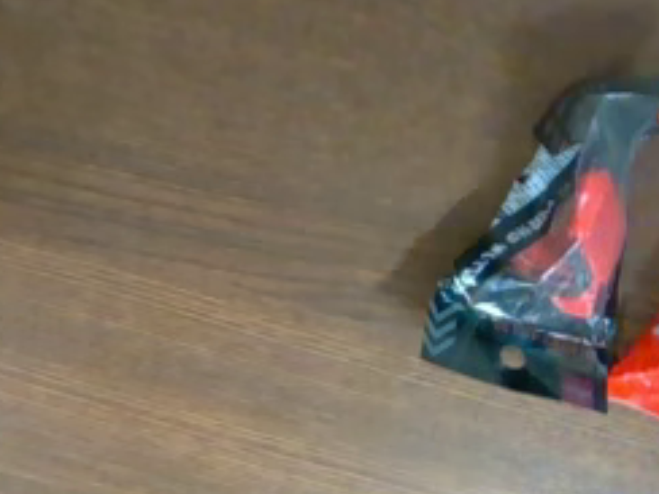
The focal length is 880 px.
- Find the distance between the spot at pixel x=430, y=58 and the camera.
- 37 cm.
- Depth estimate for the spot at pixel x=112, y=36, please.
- The depth is 35 cm.
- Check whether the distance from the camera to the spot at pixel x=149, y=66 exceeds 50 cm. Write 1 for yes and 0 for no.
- 0
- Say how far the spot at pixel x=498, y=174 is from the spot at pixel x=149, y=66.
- Close to 15 cm.
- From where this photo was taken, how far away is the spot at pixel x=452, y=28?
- Looks like 37 cm.
